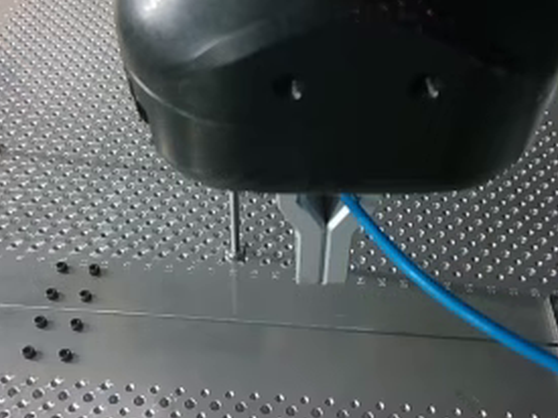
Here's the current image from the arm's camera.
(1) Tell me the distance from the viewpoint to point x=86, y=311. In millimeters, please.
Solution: That's 538 millimeters.
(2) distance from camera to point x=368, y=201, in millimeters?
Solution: That's 642 millimeters.
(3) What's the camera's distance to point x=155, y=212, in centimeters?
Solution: Close to 62.6 centimeters.
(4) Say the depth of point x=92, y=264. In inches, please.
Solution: I'd say 22.5 inches.
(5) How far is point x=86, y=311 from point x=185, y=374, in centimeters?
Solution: Roughly 11.0 centimeters.
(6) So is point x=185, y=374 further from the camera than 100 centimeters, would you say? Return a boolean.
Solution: False
